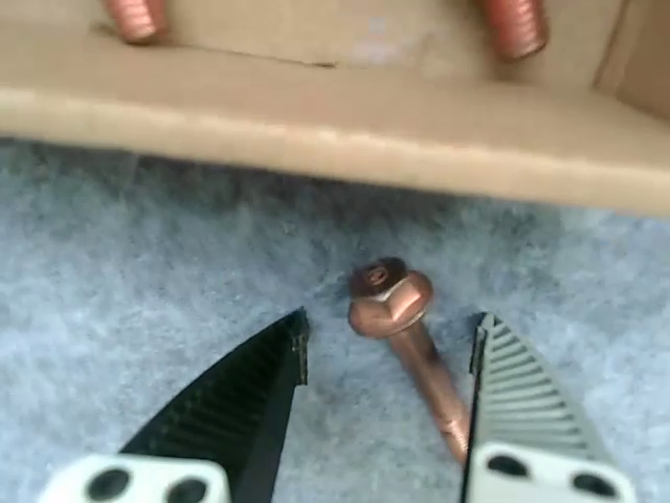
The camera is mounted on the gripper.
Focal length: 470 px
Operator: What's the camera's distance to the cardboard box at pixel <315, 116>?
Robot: 0.061 metres
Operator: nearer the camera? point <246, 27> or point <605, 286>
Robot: Point <246, 27>
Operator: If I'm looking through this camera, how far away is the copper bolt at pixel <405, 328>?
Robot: 0.110 metres
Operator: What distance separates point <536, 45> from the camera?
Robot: 0.089 metres
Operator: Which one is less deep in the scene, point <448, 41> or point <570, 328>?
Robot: Point <448, 41>
